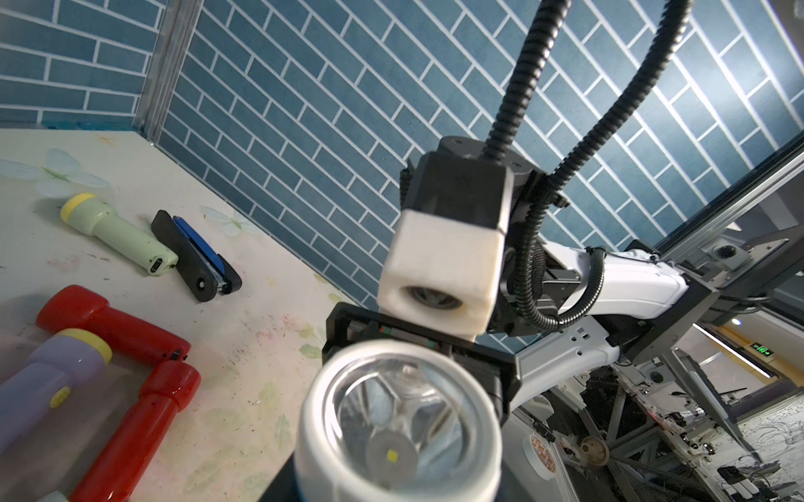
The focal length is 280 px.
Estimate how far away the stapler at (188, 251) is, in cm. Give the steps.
Actual size ≈ 14.8 cm
Endpoints: (157, 213), (223, 294)
Size in pixels = sqrt((223 - 157)^2 + (294 - 213)^2) = 104 px
Depth = focal length * actual size / size in pixels = 280 * 14.8 / 104 = 39.8 cm
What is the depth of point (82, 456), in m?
0.235
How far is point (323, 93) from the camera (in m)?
0.556
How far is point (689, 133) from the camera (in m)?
0.517
